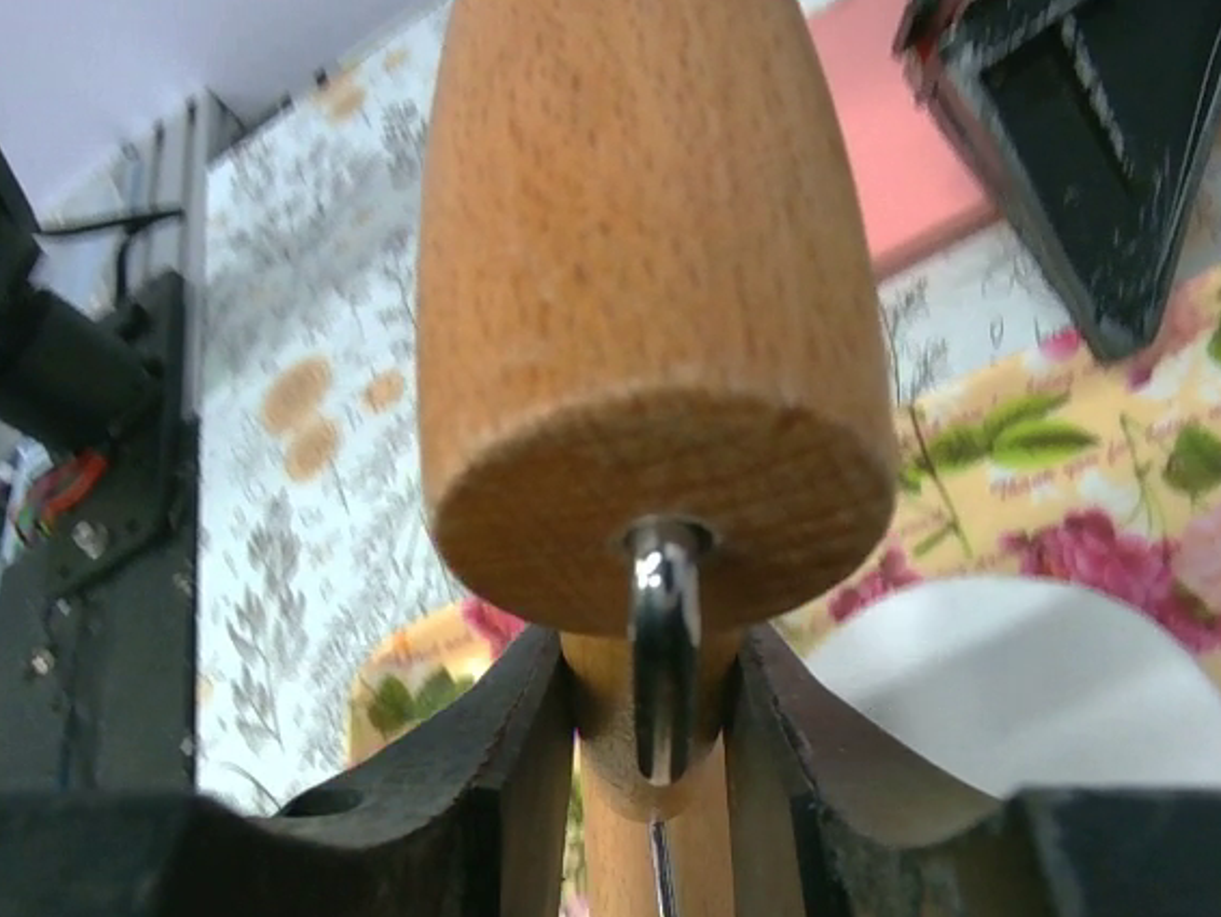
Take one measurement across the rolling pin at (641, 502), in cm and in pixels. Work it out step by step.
True size ≈ 4.0 cm
Edges: (426, 502), (894, 502)
Apparent size = 894 - 426 = 468 px
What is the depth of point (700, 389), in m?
0.07
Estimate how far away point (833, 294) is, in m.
0.08
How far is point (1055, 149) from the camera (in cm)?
20.9
